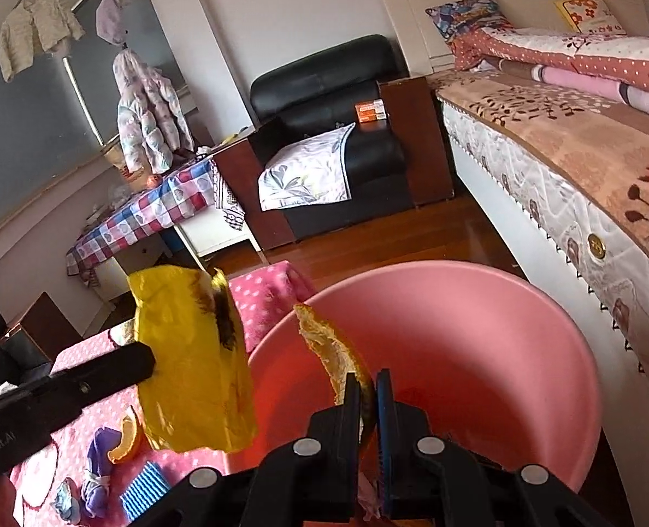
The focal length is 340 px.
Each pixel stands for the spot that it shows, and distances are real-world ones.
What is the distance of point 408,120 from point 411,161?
6.64 inches

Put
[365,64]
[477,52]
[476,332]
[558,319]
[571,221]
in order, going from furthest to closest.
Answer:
[365,64] > [477,52] > [571,221] > [476,332] > [558,319]

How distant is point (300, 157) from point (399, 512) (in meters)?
1.35

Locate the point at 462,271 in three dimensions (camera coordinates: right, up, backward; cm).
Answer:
(9.7, -0.5, -22.4)

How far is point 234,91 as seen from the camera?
1703 millimetres

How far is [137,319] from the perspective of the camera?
14.1cm

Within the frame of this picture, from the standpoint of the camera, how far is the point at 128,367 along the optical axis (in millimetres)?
125

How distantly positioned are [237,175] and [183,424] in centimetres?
132.5

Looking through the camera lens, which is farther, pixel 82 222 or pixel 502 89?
pixel 82 222

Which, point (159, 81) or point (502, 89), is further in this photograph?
point (159, 81)

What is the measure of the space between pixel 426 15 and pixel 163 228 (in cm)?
167.5

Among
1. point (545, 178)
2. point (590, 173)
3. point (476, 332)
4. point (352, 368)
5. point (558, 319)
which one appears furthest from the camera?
point (545, 178)

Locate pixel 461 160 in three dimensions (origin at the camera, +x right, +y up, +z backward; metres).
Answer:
(0.478, 0.379, -1.093)

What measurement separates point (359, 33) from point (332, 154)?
2.963 feet

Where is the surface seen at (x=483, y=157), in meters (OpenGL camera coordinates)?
(0.413, 0.294, -0.797)

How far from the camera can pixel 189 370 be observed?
13.9 centimetres

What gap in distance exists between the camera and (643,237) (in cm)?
22.2

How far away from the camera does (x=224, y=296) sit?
0.16 meters

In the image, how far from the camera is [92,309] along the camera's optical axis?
70.17 inches

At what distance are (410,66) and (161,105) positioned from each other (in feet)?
4.29

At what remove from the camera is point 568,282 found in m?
0.47

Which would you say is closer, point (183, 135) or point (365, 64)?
point (365, 64)

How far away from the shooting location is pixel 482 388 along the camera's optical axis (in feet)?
0.84
